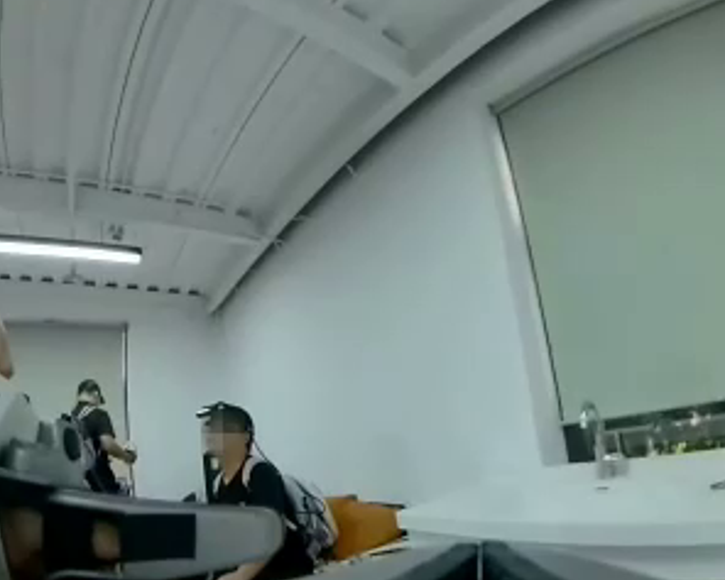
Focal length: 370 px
Please tell me the depth of the spot at <635, 113> as seen from the camera.
1.16 meters

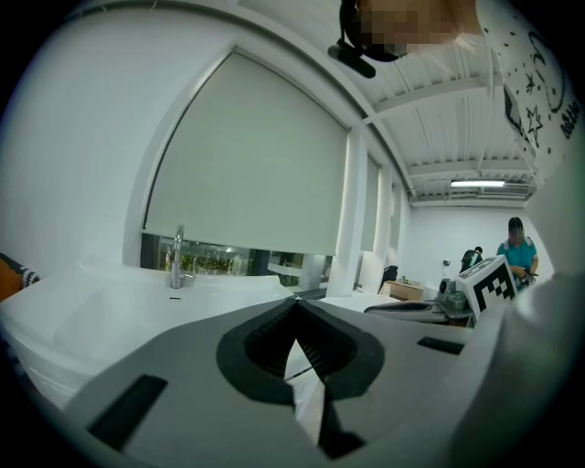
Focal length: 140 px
Please tell me the depth of the spot at <314, 268> as seen from the camera.
1.62 meters

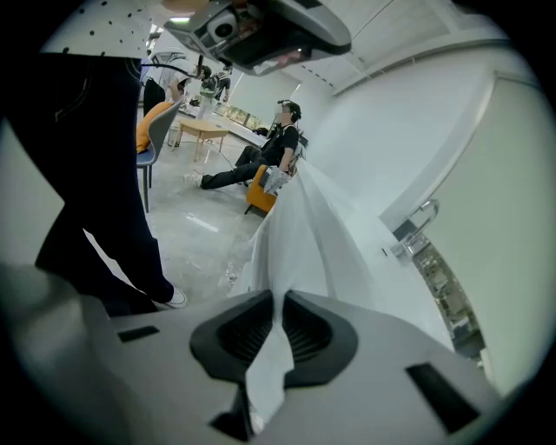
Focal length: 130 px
Please tell me the depth of the spot at <197, 235> as seen from the camera.
0.87 meters

